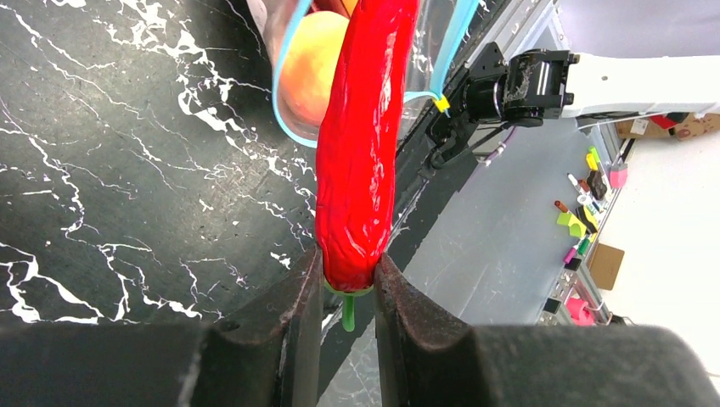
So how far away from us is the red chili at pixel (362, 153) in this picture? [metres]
The depth is 0.125 metres.
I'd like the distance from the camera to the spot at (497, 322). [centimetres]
It's about 66.6 centimetres away.
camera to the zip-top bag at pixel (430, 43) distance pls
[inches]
19.4 inches or so.
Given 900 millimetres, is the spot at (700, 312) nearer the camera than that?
no
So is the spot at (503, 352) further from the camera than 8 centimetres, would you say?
no
